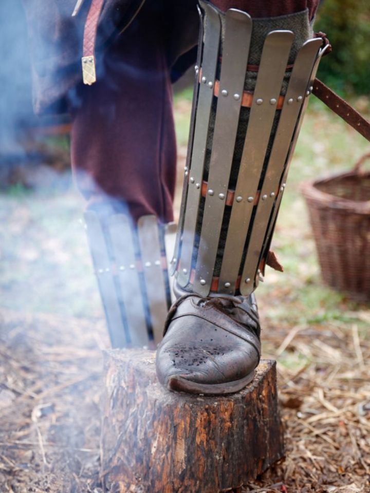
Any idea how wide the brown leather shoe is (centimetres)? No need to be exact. 13 centimeters
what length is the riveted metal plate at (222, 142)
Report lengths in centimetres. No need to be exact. 32 centimeters
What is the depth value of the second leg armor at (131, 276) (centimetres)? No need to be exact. 114 centimeters
